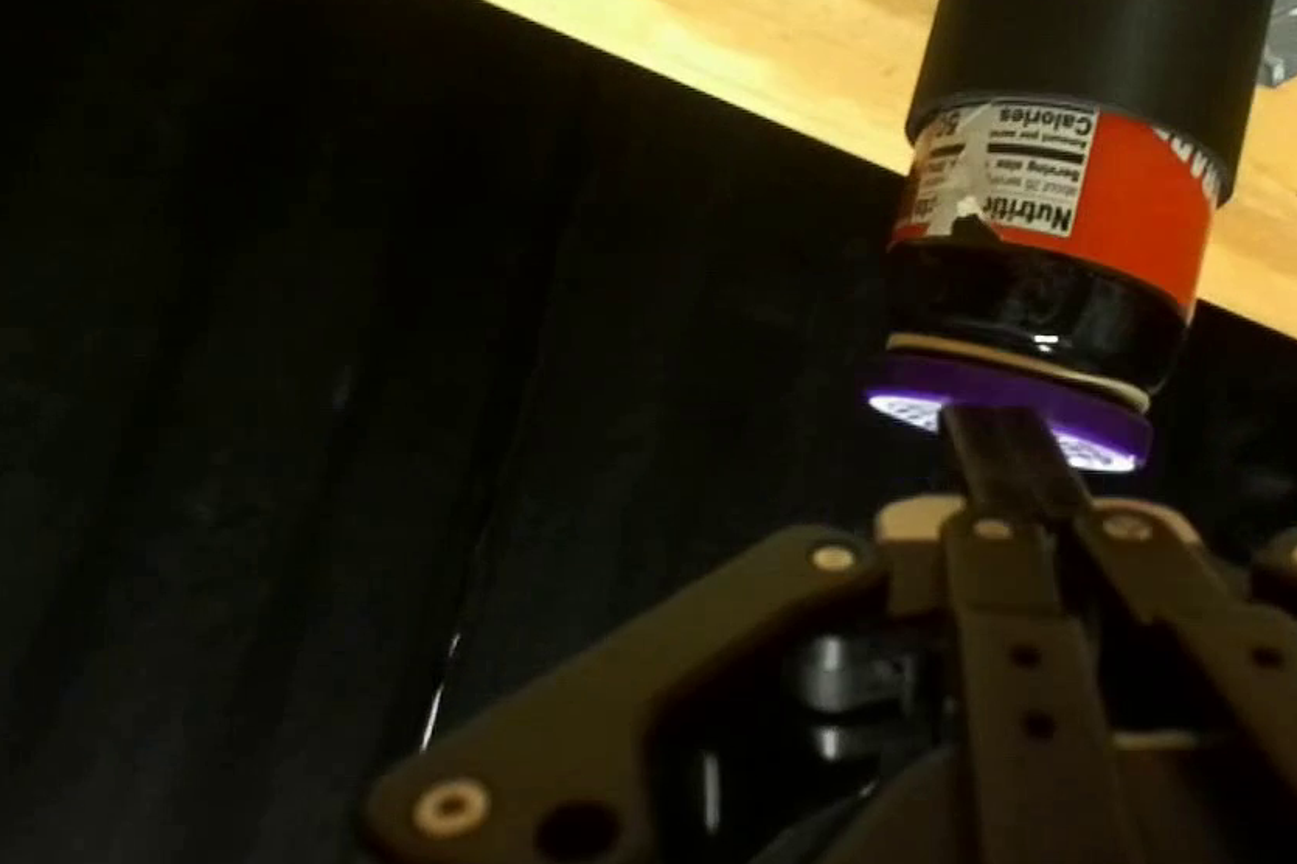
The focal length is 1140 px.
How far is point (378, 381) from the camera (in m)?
0.664
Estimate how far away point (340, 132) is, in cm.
67.2
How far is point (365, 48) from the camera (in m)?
0.687
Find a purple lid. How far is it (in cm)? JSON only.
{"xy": [921, 383], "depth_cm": 24.4}
